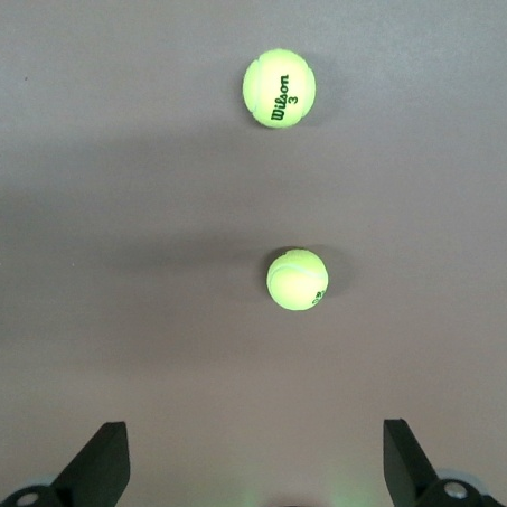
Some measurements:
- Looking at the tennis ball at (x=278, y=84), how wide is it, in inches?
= 2.6
